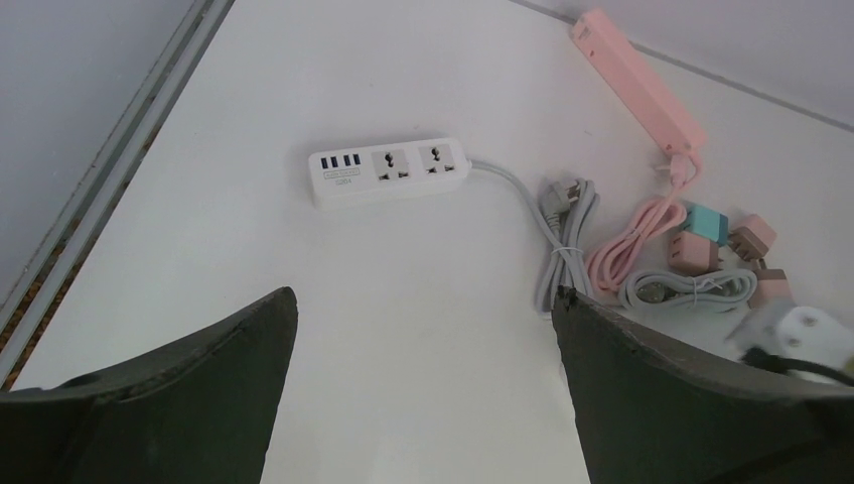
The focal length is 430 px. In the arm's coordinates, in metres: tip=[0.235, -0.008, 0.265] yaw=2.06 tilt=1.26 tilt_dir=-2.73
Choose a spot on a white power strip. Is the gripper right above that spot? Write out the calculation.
White power strip: at (416, 168)
Going straight down, the gripper lands at: (364, 367)
Error right in the picture ≈ 0.041 m
Error up in the picture ≈ 0.189 m
Picture right, in the arm's axes = (cos(yaw), sin(yaw)) = (cos(2.06), sin(2.06)) = (-0.470, 0.883)
Picture up, in the arm's axes = (-sin(yaw), cos(yaw)) = (-0.883, -0.470)
Move = error right × picture right + error up × picture up = 0.041 × (-0.470, 0.883) + 0.189 × (-0.883, -0.470) = (-0.186, -0.053) m
Goal = tip + move = (0.235, -0.008) + (-0.186, -0.053) = (0.049, -0.061) m
Distance to move = √((-0.186)² + (-0.053)²) = 0.193 m
Lined up (within 0.02 m)? 0.193 ≥ 0.02, so no
